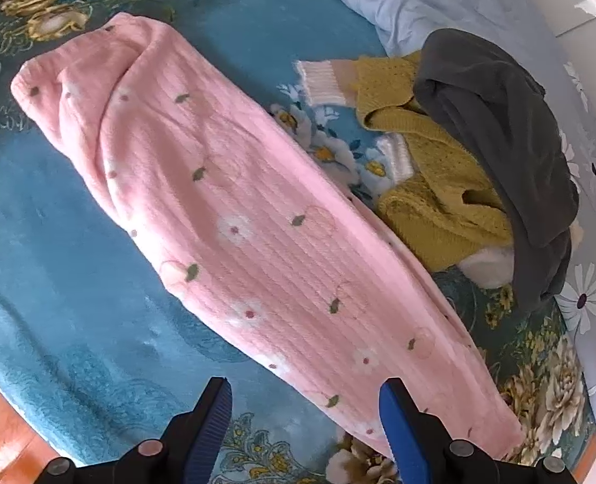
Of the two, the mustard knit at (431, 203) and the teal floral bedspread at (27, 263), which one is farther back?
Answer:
mustard knit
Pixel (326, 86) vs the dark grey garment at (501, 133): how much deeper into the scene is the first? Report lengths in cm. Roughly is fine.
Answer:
12
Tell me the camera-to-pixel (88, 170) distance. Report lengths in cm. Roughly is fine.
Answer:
27
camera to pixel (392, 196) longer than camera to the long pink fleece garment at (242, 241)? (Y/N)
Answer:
Y
